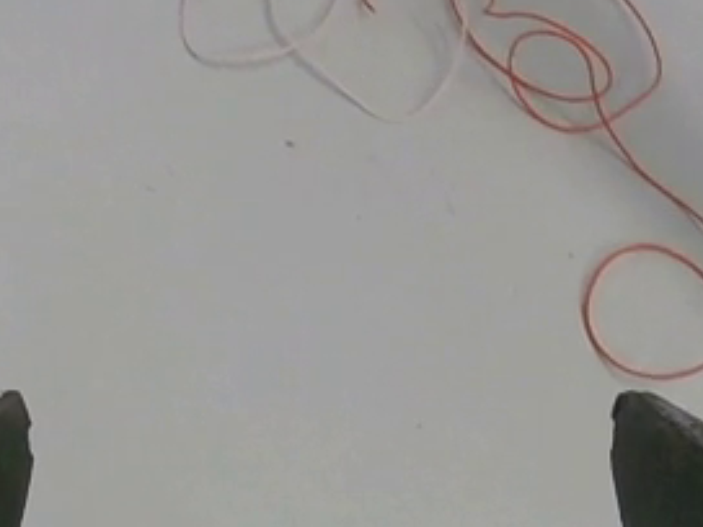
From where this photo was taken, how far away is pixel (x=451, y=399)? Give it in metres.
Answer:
around 0.437 m
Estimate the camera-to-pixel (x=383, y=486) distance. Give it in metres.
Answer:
around 0.411 m
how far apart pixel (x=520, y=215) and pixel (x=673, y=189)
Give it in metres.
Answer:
around 0.094 m
